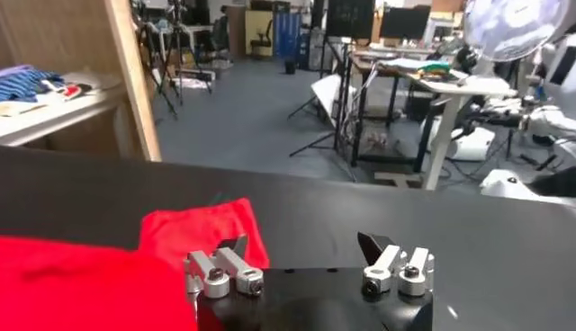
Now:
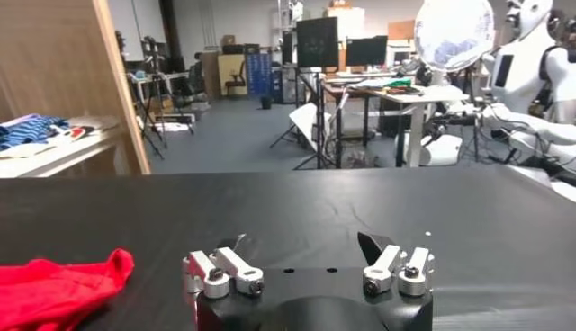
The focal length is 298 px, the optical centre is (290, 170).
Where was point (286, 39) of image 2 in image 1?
[317, 2]
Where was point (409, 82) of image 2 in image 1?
[447, 67]
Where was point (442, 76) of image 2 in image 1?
[489, 65]
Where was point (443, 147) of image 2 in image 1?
[473, 141]
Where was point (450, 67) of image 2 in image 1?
[500, 55]
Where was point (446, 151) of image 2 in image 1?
[476, 145]
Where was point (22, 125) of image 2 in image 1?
[10, 78]
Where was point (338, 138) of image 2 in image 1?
[360, 118]
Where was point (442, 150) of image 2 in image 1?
[471, 144]
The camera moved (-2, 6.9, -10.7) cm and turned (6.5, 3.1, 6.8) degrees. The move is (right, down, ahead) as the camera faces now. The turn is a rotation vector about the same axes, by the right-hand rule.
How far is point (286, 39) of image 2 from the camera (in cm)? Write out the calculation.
Same point in image 1: (317, 2)
Lens distortion: small
Corrected for the turn = (317, 2) rotated by (-6.5, -3.1, -6.8) degrees = (283, 43)
Parallax in y = 43 - 39 = 4 px, too small to triangulate
Estimated depth: about 286.5 cm
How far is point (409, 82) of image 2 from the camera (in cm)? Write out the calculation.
Same point in image 1: (447, 67)
Lens distortion: small
Corrected for the turn = (447, 67) rotated by (-6.5, -3.1, -6.8) degrees = (412, 90)
Parallax in y = 90 - 82 = 8 px, too small to triangulate
Estimated depth: about 171.0 cm
